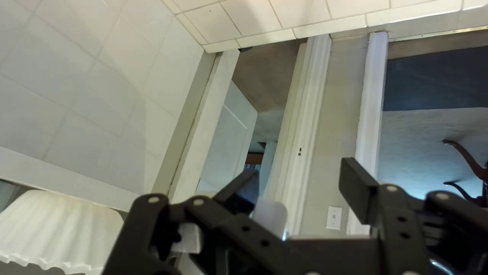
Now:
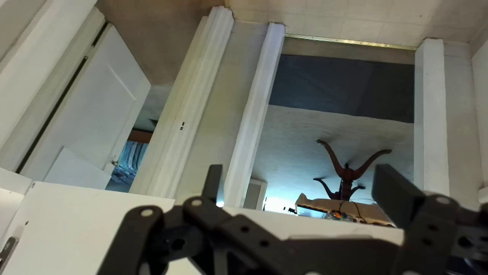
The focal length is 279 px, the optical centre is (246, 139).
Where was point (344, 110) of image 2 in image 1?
[476, 103]
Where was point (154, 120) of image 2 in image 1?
[262, 143]
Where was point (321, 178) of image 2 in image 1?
[454, 182]
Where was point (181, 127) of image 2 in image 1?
[299, 153]
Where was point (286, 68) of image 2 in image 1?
[394, 72]
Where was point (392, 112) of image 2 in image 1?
out of view
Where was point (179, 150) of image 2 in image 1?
[301, 175]
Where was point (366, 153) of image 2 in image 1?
out of view
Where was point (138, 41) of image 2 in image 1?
[244, 78]
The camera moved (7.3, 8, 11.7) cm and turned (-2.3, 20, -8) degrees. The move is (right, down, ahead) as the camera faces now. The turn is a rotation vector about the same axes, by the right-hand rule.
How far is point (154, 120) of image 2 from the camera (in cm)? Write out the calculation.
In image 1: (262, 143)
Lens distortion: small
Corrected for the turn = (262, 143) rotated by (2.3, -20, 8) degrees = (163, 127)
Shift in x = 163 - 154 = 9 px, too small to triangulate
Depth by eye ≈ 368.9 cm
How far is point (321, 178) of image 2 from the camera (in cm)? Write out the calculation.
In image 1: (454, 182)
Lens distortion: small
Corrected for the turn = (454, 182) rotated by (2.3, -20, 8) degrees = (324, 182)
Shift in y = 182 - 178 = 4 px, too small to triangulate
Depth by eye ≈ 424.3 cm
